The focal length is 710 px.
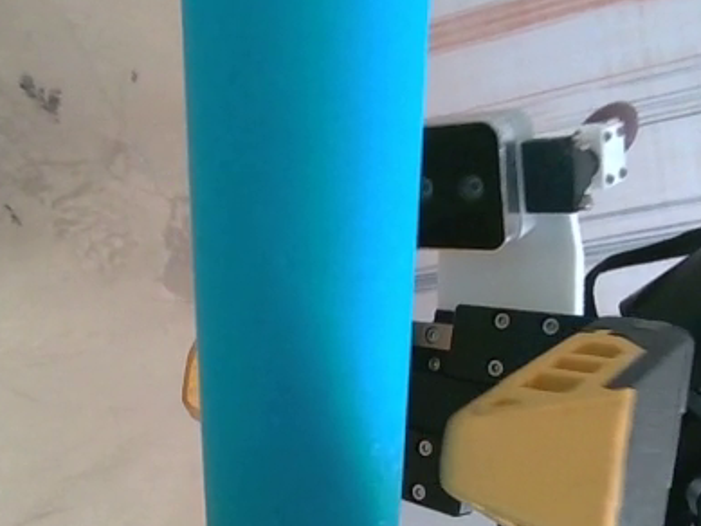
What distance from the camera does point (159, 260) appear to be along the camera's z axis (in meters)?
0.446

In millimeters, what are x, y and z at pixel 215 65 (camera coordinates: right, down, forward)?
(-11, -15, 55)

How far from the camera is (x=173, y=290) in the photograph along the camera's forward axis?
45.5 centimetres

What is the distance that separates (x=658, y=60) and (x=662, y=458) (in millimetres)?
562

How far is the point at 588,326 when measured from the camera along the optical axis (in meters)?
0.206

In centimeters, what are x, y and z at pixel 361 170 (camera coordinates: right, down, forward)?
(0.1, -0.7, 5.7)

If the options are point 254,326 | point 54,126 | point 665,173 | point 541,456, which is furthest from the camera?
point 665,173

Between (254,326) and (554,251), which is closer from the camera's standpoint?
(254,326)

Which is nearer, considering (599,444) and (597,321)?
(599,444)

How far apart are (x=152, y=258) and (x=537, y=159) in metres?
0.281

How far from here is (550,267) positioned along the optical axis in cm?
23.2

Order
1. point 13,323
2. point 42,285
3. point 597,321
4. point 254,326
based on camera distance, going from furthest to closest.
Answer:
point 42,285, point 13,323, point 597,321, point 254,326

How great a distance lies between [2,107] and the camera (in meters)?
0.329

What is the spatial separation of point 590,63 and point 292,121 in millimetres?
656

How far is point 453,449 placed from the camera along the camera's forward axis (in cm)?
14.1

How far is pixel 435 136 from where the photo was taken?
0.231 meters

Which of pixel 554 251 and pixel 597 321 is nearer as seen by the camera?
pixel 597 321

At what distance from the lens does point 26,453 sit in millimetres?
301

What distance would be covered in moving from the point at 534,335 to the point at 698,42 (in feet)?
1.711

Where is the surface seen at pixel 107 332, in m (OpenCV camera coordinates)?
(-0.135, 0.038, 0.378)

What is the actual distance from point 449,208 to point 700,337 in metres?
0.105

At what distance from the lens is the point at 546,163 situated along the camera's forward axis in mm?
224

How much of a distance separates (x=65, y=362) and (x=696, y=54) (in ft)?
1.875
